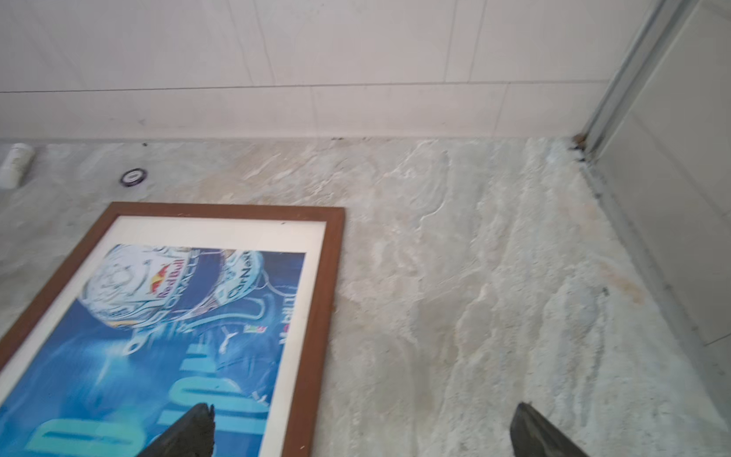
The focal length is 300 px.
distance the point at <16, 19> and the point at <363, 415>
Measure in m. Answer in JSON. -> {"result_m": 0.723}
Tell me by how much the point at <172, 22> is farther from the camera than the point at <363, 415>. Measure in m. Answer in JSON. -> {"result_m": 0.204}
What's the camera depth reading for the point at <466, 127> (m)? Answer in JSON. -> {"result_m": 0.517}
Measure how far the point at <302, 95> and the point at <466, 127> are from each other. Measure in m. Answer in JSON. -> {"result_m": 0.282}
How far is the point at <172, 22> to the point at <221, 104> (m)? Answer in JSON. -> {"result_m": 0.116}
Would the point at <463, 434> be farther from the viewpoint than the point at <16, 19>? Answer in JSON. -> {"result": false}
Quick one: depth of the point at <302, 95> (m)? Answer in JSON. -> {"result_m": 0.508}
